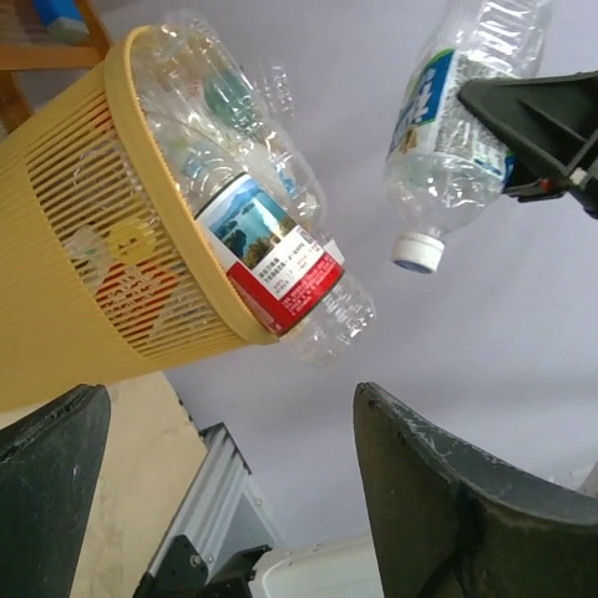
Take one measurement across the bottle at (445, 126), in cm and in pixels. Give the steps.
True span ≈ 6.0 cm
Opposite edges: (399, 114), (496, 139)
Apparent span = √((496 − 399)² + (139 − 114)²) = 100 px
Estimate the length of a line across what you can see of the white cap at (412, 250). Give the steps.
True span ≈ 2.9 cm
Opposite edges: (395, 245), (440, 260)
Apparent span = √((440 − 395)² + (260 − 245)²) = 47 px
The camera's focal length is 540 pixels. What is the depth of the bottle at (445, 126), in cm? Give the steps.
Depth = focal length × true span ÷ apparent span = 540 × 6.0 ÷ 100 = 32.4 cm
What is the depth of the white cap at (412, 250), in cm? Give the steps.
Depth = focal length × true span ÷ apparent span = 540 × 2.9 ÷ 47 = 33.3 cm
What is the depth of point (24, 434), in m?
0.101
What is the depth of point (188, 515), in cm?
68.9
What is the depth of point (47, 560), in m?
0.102
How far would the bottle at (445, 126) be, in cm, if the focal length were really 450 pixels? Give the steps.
Depth = focal length × true span ÷ apparent span = 450 × 6.0 ÷ 100 = 27.0 cm
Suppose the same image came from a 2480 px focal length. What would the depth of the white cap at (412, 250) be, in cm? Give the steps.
Depth = focal length × true span ÷ apparent span = 2480 × 2.9 ÷ 47 = 153.0 cm
